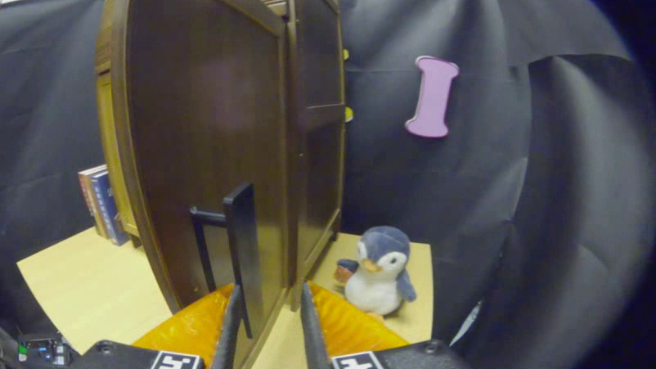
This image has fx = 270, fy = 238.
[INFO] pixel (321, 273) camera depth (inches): 24.6
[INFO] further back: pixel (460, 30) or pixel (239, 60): pixel (460, 30)
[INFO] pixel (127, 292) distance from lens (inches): 17.8
